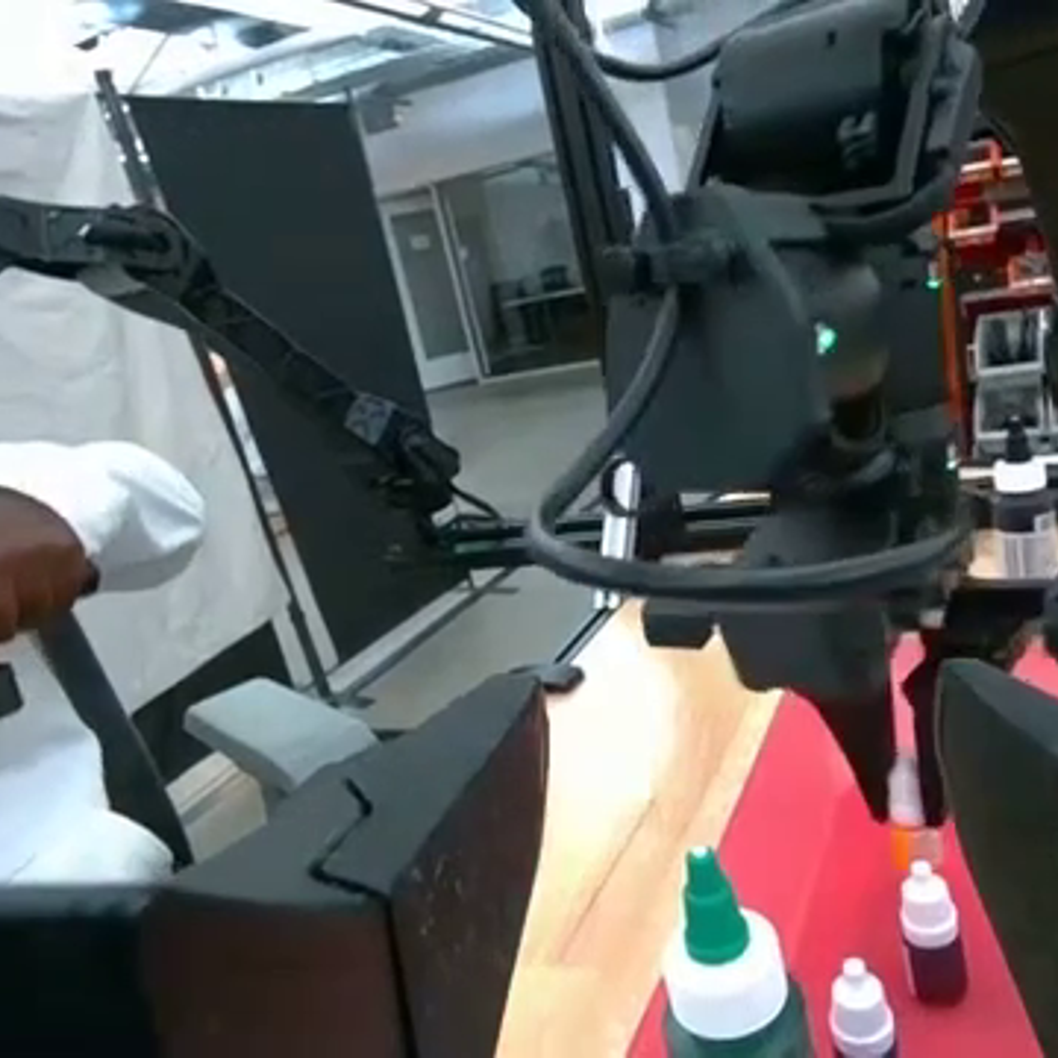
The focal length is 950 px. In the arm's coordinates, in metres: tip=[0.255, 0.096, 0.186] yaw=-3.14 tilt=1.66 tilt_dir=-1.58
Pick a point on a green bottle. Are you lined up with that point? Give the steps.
Green bottle: at (739, 1000)
Going straight down, the gripper lands: below the picture
Offset right in the picture ≈ -0.015 m
Offset up in the picture ≈ 0.090 m
Picture right, in the arm's axes = (cos(yaw), sin(yaw)) = (cos(-3.14), sin(-3.14)) = (-1.000, -0.002)
Picture up, in the arm's axes = (-sin(yaw), cos(yaw)) = (0.002, -1.000)
Move = offset right × picture right + offset up × picture up = -0.015 × (-1.000, -0.002) + 0.090 × (0.002, -1.000) = (0.015, -0.090) m
Goal = tip + move = (0.255, 0.096) + (0.015, -0.090) = (0.270, 0.006) m
Length of the move = √(0.015² + (-0.090)²) = 0.091 m
Lined up (within 0.02 m)? 0.091 ≥ 0.02, so no
